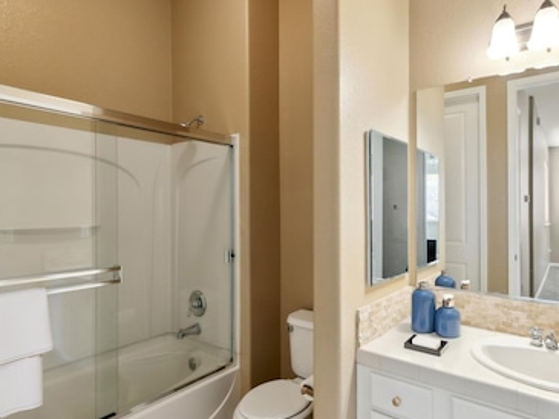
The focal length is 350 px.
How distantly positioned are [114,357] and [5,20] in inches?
76.7

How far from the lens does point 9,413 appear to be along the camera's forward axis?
1.54 meters

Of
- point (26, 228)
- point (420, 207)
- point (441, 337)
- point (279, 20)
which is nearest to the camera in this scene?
point (441, 337)

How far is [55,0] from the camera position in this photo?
2.31 meters

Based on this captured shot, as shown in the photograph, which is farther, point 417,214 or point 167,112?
point 167,112

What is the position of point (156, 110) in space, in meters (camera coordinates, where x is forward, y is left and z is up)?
(2.78, 0.88, 0.73)

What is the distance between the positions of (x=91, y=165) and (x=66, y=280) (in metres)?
0.67

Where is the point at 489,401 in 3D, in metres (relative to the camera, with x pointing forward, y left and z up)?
(1.02, -0.65, -0.60)

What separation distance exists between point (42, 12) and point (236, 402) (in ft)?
8.54

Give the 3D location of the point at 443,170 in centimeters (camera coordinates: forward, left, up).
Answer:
(162, -80, 19)

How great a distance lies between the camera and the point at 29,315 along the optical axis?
1.63m

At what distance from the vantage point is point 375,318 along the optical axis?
4.71 feet

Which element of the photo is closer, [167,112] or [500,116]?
[500,116]

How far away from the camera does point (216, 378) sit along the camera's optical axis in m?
2.18

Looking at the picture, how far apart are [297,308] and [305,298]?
9 centimetres

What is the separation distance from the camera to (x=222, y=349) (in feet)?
7.71

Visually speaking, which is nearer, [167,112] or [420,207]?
[420,207]

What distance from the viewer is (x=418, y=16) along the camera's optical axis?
166cm

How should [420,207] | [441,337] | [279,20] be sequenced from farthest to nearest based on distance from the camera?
[279,20] → [420,207] → [441,337]

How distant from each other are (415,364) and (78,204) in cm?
204

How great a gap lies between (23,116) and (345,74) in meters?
1.70

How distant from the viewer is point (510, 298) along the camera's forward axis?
1411 millimetres

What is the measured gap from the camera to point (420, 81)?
1656 mm
